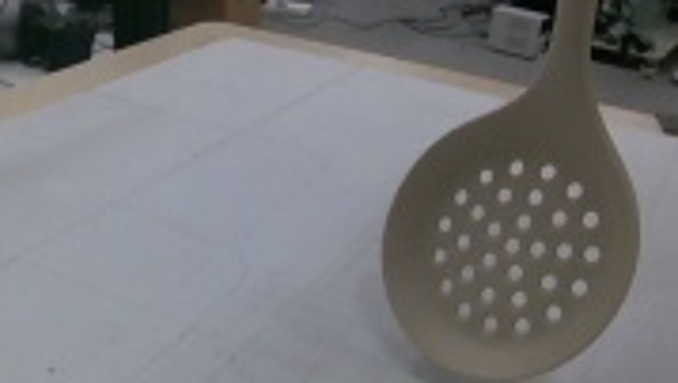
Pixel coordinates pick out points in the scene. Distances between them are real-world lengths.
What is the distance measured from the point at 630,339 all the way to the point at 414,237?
0.393 ft

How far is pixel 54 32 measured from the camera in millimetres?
2406

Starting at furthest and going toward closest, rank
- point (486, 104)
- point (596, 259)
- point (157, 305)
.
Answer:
1. point (486, 104)
2. point (157, 305)
3. point (596, 259)

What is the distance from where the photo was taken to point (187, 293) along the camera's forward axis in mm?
368

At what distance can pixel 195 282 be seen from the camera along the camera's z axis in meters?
0.38

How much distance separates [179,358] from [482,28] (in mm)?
3334

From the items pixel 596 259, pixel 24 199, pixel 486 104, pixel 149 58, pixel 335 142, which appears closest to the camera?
pixel 596 259

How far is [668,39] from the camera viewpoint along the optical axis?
3.35 meters

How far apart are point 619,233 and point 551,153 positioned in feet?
0.13

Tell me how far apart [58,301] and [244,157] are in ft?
0.62

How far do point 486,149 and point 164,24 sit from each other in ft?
4.39

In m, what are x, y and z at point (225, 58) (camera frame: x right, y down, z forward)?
(-0.096, -0.108, 0.692)

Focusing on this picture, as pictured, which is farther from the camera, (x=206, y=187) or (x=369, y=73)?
(x=369, y=73)

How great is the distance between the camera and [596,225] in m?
0.30

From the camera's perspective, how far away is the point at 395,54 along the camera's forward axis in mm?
3064

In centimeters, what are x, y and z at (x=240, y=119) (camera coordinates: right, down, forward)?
(-6.9, -4.8, 57.1)

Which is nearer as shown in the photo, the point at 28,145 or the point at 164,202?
the point at 164,202

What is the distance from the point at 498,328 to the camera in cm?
31.6

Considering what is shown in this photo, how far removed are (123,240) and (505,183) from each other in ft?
0.63

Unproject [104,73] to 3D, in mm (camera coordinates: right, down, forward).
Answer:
(-195, -96, 681)

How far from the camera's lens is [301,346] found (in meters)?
0.34

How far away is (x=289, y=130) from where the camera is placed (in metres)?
0.56

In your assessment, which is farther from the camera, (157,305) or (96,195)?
(96,195)
